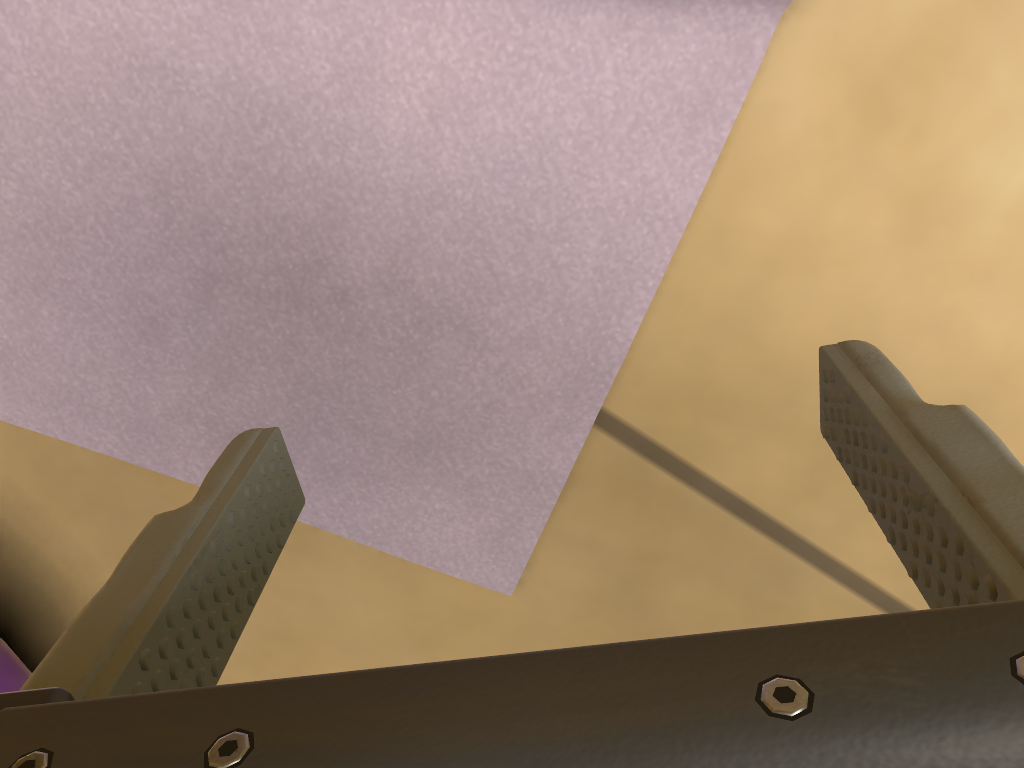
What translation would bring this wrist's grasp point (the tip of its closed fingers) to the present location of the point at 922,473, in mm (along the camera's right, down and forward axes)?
(51, 3, -53)

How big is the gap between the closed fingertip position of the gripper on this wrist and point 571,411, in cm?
15.5

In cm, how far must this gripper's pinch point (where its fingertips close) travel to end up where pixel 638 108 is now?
15.0

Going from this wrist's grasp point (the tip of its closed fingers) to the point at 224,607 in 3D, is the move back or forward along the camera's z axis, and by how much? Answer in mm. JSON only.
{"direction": "back", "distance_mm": 31}

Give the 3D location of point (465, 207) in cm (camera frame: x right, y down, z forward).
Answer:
(-1.7, -6.4, 28.6)

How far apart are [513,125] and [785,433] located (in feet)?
0.531

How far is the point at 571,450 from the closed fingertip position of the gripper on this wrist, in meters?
0.164

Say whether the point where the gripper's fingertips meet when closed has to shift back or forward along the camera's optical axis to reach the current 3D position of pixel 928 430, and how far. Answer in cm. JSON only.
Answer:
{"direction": "back", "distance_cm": 4.6}

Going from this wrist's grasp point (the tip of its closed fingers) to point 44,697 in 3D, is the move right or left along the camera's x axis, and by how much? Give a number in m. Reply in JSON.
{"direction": "left", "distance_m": 0.065}

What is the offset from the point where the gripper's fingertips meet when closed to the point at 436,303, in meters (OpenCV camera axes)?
(-0.036, -0.040, 0.138)

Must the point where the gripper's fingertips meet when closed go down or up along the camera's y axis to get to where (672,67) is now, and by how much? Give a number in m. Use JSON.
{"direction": "up", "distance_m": 0.115}

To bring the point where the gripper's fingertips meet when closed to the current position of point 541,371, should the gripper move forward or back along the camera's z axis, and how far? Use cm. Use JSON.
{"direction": "forward", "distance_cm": 14.8}

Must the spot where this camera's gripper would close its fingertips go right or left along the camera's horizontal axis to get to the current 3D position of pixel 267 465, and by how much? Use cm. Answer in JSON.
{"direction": "left", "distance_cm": 5.6}

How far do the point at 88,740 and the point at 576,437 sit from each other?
0.839 ft

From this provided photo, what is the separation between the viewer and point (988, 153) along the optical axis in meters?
0.266

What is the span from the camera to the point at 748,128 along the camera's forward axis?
26.8 cm

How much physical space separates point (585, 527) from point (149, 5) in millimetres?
258

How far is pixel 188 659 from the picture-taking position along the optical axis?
0.396 ft

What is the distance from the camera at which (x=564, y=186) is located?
0.920 ft

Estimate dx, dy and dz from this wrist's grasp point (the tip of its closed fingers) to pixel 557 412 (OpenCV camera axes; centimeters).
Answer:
(1.2, 0.2, 15.5)
